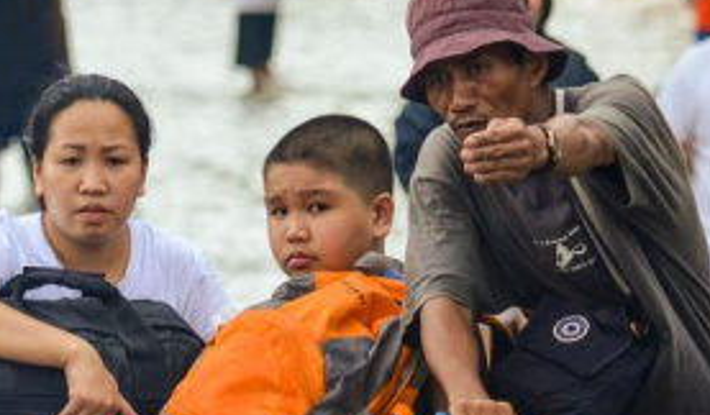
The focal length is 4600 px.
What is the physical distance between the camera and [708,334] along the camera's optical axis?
7.65 meters

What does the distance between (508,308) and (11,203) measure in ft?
52.3

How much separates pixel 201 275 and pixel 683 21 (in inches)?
1363

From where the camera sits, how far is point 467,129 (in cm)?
738

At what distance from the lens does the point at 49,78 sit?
29.2 feet

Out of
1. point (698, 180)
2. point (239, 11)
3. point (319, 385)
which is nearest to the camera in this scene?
point (319, 385)

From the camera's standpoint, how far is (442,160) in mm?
7457

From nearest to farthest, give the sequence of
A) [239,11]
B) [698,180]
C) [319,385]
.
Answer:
[319,385] → [698,180] → [239,11]

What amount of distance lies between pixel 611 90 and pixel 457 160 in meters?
0.27

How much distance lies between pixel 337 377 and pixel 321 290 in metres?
0.27

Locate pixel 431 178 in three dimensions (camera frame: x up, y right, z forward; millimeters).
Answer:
(48, 125, 7462)

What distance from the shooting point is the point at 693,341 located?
24.9ft

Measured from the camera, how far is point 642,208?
7349 millimetres

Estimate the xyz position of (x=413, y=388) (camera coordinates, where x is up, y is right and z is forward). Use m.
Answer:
(-0.29, 0.09, 7.33)

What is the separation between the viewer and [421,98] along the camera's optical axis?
763 cm

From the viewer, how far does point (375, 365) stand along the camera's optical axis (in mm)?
7288

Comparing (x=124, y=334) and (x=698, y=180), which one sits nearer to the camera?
(x=124, y=334)

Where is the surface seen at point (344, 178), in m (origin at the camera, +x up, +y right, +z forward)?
(0.05, -0.02, 7.75)

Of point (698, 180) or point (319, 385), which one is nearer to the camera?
point (319, 385)

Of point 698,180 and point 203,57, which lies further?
point 203,57

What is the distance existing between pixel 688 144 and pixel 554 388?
5000 mm

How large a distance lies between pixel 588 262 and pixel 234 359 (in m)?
0.61

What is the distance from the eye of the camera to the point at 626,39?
39.3 meters
